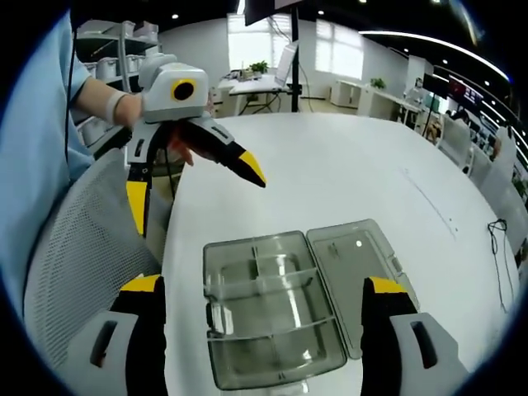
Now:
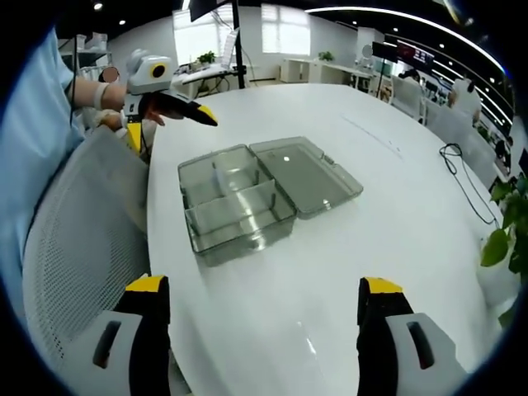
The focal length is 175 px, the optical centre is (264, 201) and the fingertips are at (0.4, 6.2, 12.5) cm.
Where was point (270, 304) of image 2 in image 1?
out of view
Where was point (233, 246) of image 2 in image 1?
[267, 388]
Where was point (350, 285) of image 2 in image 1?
out of view
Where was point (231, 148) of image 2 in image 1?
[282, 233]
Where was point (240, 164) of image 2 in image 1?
[289, 250]
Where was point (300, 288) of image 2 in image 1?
out of view
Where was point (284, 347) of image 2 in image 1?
out of view
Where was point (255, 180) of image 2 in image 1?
[305, 283]
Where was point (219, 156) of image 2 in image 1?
[263, 242]
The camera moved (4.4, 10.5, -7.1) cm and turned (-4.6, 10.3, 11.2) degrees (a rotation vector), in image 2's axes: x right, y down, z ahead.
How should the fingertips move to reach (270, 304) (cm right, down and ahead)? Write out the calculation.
Same point in image 1: out of view, so can't triangulate
Depth: about 16.1 cm
Right of the camera: about 0.6 cm
Down from the camera: about 10.7 cm
From the fingertips = (right, down, depth) - fingertips = (0.6, 10.7, 16.1) - (0.4, 6.2, 12.5) = (0.2, 4.5, 3.6) cm
If I closed now, would that point be between the fingertips? no
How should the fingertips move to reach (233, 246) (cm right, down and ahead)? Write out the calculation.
Same point in image 1: (267, 388)
Lens distortion: too large to triangulate
Depth: about 17.0 cm
Right of the camera: about -3.1 cm
Down from the camera: about 4.5 cm
From the fingertips = (right, down, depth) - fingertips = (-3.1, 4.5, 17.0) - (0.4, 6.2, 12.5) = (-3.5, -1.7, 4.5) cm
If I closed now, would that point be between the fingertips? no
